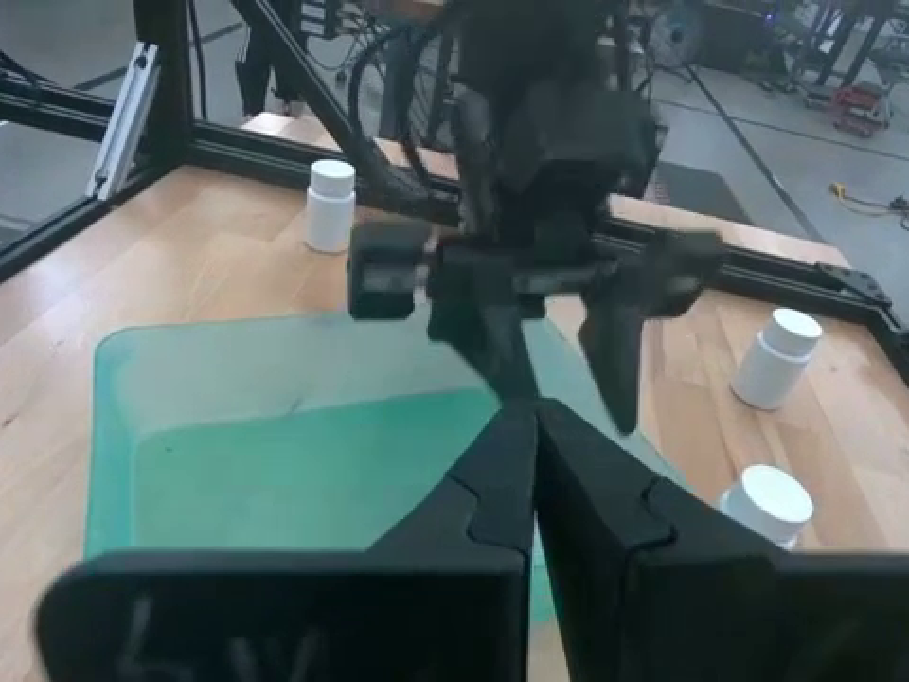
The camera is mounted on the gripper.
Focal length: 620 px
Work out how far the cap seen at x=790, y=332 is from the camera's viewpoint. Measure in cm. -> around 44.3 cm
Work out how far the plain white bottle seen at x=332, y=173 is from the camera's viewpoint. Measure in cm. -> around 50.2 cm
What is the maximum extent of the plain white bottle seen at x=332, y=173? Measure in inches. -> around 3.0 in
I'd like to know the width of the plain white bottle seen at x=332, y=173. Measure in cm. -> around 3.9 cm
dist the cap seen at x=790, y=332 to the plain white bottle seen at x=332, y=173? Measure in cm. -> around 37.1 cm
